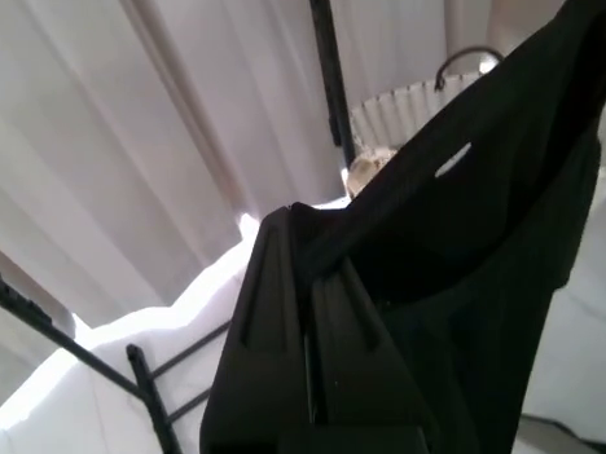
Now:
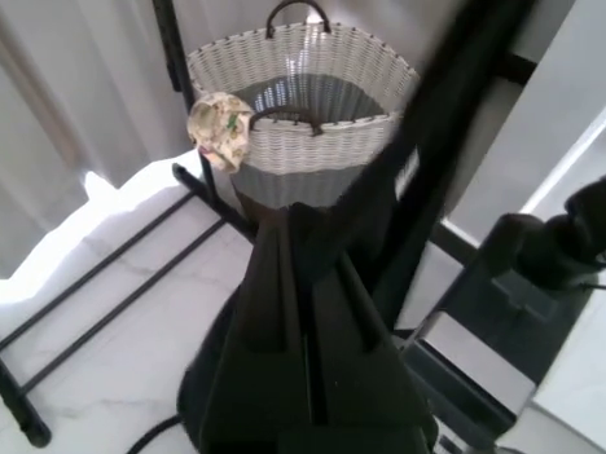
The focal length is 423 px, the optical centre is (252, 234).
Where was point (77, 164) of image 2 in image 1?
[235, 207]
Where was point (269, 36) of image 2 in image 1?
[439, 89]
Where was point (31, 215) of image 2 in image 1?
[194, 252]
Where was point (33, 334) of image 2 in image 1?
[184, 366]
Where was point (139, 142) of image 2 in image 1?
[292, 189]
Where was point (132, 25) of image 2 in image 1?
[299, 84]
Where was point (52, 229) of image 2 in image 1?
[209, 265]
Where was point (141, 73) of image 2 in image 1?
[304, 127]
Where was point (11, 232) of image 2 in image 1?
[176, 269]
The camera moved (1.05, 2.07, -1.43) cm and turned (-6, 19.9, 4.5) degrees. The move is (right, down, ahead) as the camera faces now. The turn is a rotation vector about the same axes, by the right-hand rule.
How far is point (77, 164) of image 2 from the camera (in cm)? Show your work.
Match in image 1: (235, 207)
Lens distortion: small
Without the rotation = (235, 207) rotated by (6, -19.9, -4.5) degrees = (74, 165)
Disparity in x = 74 - 77 = -3 px, too small to triangulate
Estimated depth ~ 122.5 cm
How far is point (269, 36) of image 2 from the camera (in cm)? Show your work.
Match in image 1: (439, 89)
Lens distortion: small
Without the rotation = (439, 89) rotated by (6, -19.9, -4.5) degrees = (273, 43)
Disparity in y = 43 - 36 = 7 px, too small to triangulate
Estimated depth ~ 98.9 cm
